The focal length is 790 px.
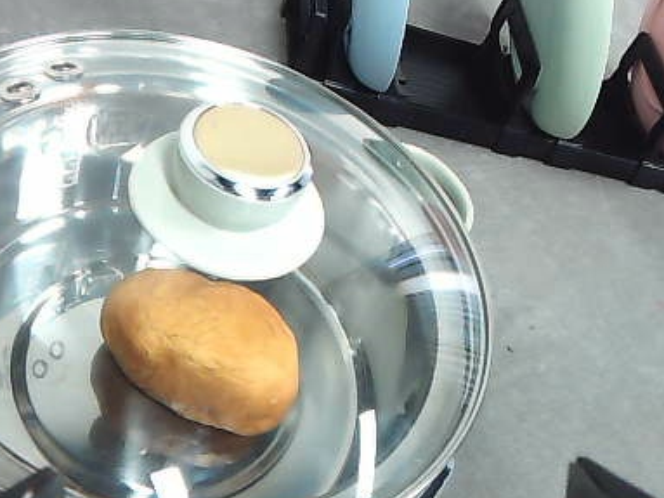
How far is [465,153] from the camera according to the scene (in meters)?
0.65

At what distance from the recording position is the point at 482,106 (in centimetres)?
68.3

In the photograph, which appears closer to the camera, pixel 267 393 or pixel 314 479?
pixel 267 393

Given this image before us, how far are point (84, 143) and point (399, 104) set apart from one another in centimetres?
31.3

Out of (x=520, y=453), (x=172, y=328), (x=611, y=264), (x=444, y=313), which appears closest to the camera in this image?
(x=172, y=328)

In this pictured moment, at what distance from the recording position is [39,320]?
37.2 centimetres

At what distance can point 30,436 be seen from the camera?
0.34 metres

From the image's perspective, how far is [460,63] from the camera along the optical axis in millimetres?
714

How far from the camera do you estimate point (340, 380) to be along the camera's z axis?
1.331ft

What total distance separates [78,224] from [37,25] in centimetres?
25.2

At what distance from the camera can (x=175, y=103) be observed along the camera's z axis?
1.252 feet

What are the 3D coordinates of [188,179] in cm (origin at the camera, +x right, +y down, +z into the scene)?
(-4.7, -2.3, 25.9)

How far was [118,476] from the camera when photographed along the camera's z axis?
0.35 meters

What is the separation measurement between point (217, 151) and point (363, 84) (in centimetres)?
35.4

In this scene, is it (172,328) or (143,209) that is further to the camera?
(172,328)

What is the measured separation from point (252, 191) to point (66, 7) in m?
0.41

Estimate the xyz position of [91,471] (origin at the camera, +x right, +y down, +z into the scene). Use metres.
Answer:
(-0.106, 0.098, 0.342)
